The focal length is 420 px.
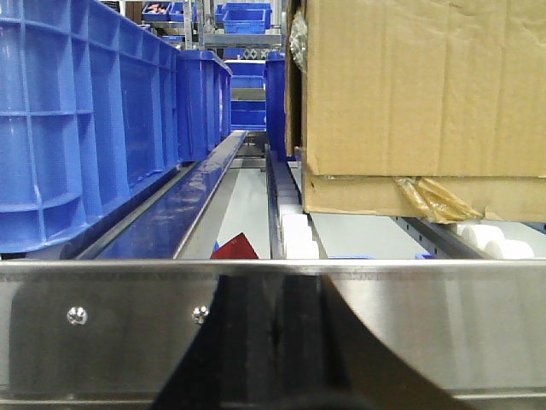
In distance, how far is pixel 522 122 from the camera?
32.2 centimetres

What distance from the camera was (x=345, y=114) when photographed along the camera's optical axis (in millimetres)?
318

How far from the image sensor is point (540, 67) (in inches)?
12.65

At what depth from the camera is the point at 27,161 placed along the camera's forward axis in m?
0.248

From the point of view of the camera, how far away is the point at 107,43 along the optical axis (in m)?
0.332

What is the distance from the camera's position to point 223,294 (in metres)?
0.096

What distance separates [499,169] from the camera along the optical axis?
32.7cm

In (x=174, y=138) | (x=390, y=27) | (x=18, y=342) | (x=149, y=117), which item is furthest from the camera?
(x=174, y=138)

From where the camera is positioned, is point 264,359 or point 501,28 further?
point 501,28

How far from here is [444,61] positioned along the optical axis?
309mm

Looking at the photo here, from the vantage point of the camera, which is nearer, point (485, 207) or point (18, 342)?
point (18, 342)

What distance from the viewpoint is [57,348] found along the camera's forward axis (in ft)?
0.654

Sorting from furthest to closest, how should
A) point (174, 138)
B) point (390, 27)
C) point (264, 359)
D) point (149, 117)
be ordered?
1. point (174, 138)
2. point (149, 117)
3. point (390, 27)
4. point (264, 359)

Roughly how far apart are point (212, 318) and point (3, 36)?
0.216 m

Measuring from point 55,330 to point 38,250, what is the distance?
69 mm

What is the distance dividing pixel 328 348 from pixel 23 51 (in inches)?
9.42

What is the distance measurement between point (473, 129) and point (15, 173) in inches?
12.36

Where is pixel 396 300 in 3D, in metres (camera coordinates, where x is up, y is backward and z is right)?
(-0.054, -0.206, 0.061)

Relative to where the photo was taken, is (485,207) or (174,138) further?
(174,138)

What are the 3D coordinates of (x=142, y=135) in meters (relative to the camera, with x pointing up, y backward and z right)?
(0.059, -0.446, -0.136)

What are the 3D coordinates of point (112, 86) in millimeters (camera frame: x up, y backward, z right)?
(85, -346, -130)

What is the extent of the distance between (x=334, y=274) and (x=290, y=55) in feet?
0.793

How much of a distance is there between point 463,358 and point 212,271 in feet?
0.426
